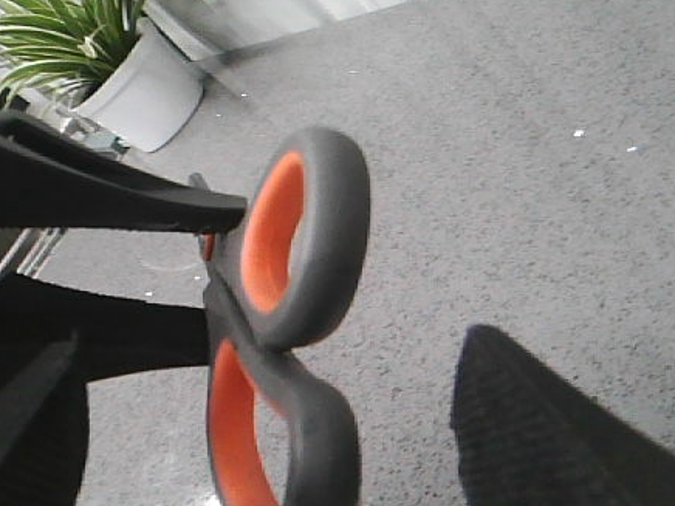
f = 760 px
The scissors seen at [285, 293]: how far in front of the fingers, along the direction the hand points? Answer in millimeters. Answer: 15
